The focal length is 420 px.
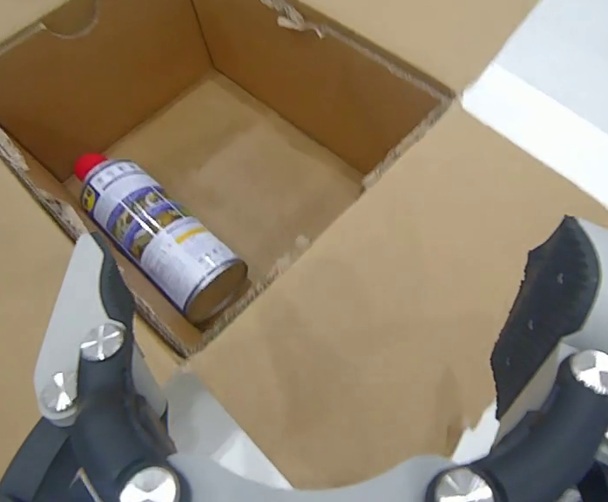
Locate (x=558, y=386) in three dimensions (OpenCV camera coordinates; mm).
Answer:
(44, 24, 72)

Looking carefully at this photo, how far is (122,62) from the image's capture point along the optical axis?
1.297 ft

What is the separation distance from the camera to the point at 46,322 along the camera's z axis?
0.734ft

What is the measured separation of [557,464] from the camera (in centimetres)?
6.5

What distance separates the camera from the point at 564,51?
1238mm

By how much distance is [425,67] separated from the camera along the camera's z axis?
0.268m

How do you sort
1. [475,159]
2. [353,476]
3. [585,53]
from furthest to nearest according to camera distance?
[585,53] > [475,159] > [353,476]

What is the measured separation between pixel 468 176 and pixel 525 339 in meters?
0.171

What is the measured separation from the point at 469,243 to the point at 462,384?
0.242 ft

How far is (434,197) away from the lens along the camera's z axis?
0.237 metres

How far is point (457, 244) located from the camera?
0.226 meters

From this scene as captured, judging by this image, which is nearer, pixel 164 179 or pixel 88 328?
pixel 88 328

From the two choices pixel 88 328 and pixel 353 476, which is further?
pixel 353 476

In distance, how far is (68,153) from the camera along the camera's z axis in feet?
1.386

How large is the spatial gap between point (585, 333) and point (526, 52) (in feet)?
4.904

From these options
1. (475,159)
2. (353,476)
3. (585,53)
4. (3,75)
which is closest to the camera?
(353,476)

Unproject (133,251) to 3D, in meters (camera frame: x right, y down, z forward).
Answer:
(-0.140, 0.001, 0.347)

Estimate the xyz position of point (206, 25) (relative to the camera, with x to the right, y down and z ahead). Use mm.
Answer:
(-105, -233, 419)

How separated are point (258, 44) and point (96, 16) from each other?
0.459ft

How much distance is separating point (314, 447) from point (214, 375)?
59 millimetres

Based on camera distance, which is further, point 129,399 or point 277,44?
point 277,44

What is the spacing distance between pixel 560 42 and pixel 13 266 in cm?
159.1

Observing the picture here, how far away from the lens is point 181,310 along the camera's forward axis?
13.05 inches
